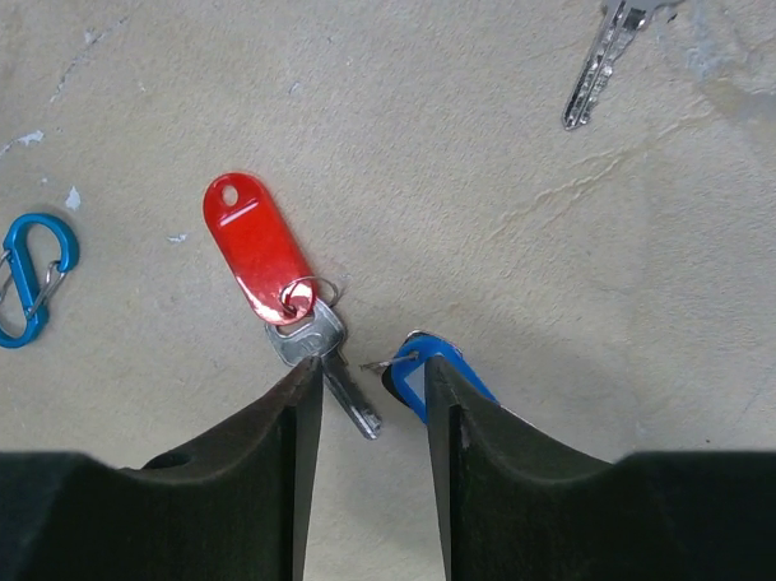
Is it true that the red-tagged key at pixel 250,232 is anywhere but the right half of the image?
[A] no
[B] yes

[B]

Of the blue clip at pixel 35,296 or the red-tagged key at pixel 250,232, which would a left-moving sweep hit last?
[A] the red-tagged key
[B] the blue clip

[B]

